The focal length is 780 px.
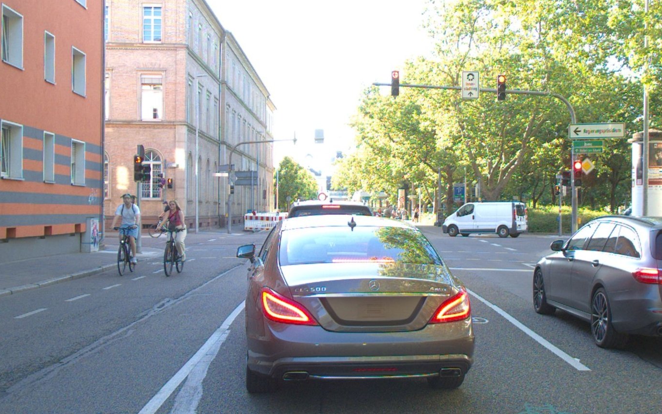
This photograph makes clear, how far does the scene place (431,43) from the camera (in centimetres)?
4700

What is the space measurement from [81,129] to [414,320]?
2151 cm

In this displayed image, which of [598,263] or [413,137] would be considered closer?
[598,263]

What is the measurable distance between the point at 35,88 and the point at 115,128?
23420mm

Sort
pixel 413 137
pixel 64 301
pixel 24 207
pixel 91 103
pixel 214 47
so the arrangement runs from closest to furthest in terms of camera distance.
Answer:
pixel 64 301
pixel 24 207
pixel 91 103
pixel 214 47
pixel 413 137

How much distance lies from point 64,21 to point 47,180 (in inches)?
182

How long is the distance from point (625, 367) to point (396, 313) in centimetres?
314

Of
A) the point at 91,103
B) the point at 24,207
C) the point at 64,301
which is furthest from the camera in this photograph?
the point at 91,103

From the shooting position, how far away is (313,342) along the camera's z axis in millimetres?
5571

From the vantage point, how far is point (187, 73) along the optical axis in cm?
4479

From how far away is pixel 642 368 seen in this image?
7.64 m

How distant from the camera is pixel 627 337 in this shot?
8461 mm

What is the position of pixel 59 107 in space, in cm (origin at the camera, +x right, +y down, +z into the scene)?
(-801, -279, 2327)

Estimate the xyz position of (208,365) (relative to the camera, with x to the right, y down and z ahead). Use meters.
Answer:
(-1.21, 1.49, 7.74)

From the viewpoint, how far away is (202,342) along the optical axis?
9.14 m

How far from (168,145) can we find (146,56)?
16.4ft

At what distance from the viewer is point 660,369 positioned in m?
7.60

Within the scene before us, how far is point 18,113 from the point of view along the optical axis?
2041 centimetres

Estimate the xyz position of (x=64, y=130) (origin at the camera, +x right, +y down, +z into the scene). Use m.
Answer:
(-8.01, -2.19, 23.76)

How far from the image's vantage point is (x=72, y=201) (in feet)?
80.4

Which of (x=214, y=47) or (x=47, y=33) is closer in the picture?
(x=47, y=33)

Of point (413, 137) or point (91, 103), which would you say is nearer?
point (91, 103)

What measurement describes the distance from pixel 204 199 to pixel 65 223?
86.7ft
